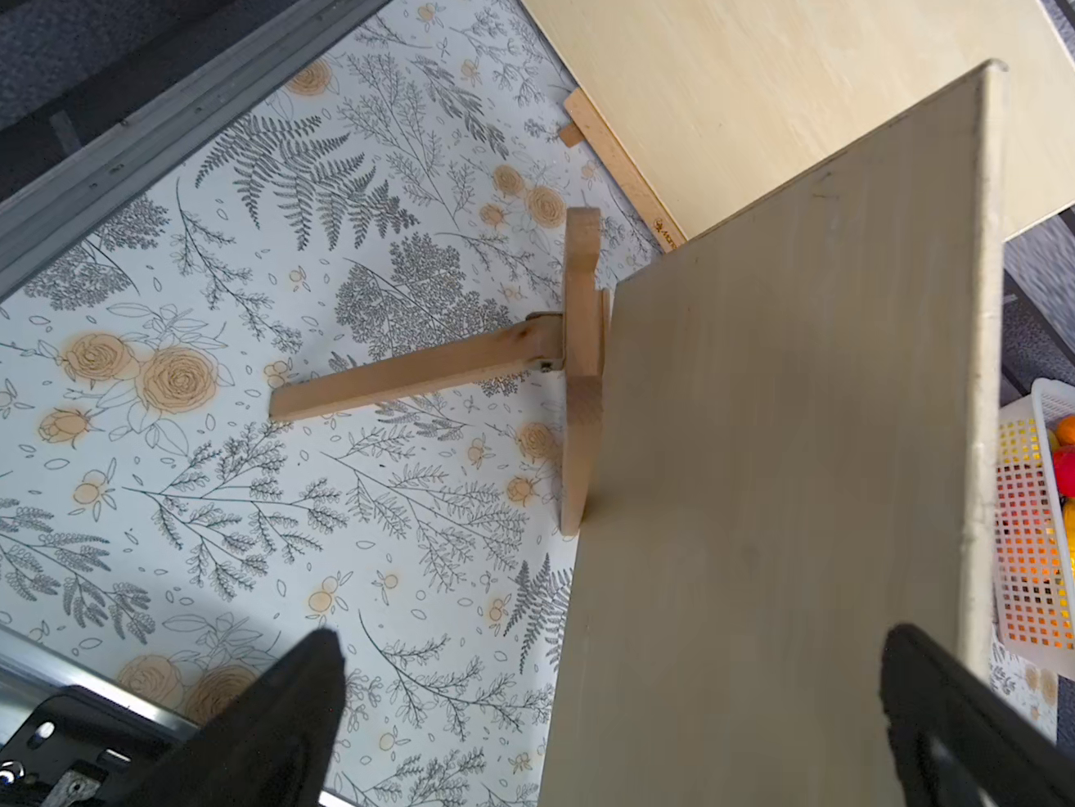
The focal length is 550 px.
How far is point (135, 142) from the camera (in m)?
0.40
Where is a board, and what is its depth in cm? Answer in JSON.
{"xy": [754, 4], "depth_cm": 43.2}
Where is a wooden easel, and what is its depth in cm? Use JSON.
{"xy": [552, 342], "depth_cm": 25.5}
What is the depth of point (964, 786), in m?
0.08
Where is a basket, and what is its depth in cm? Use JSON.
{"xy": [1037, 604], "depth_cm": 66.0}
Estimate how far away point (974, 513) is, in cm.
11.2
